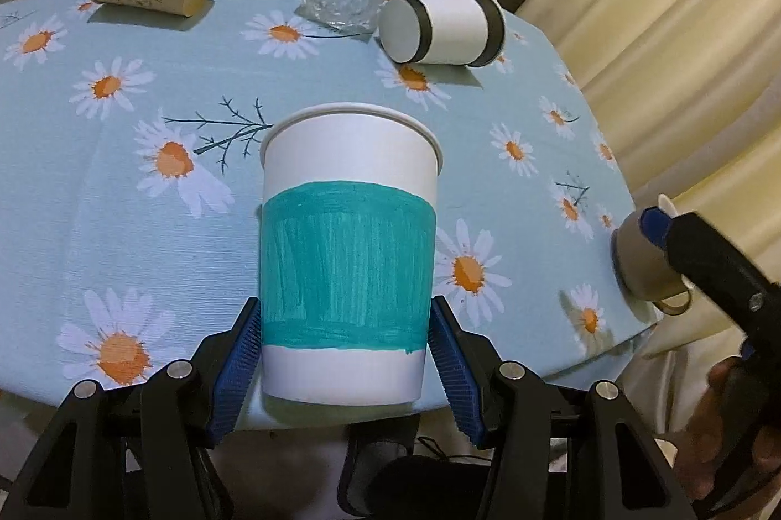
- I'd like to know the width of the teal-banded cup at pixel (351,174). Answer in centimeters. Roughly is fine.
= 6
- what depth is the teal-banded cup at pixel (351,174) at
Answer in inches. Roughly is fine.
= 4
